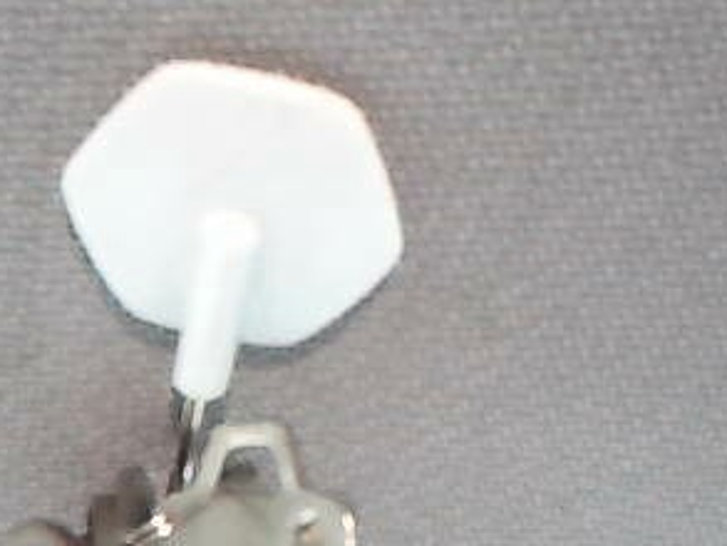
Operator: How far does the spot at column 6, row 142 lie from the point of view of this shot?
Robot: Approx. 11.1 centimetres.
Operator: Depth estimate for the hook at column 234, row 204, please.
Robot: Approx. 11.1 centimetres.
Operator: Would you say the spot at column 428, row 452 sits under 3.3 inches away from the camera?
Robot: No.
